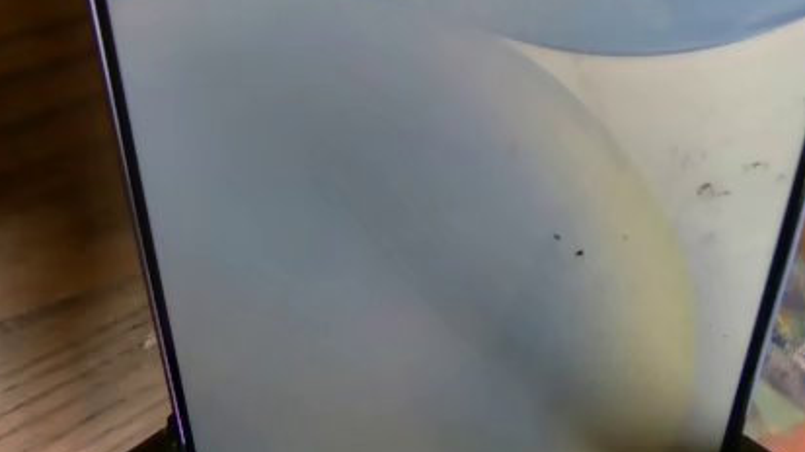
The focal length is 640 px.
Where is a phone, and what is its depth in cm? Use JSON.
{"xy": [474, 90], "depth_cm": 6.6}
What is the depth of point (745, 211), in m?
0.07
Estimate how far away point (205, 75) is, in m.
0.07
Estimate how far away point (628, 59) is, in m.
0.06
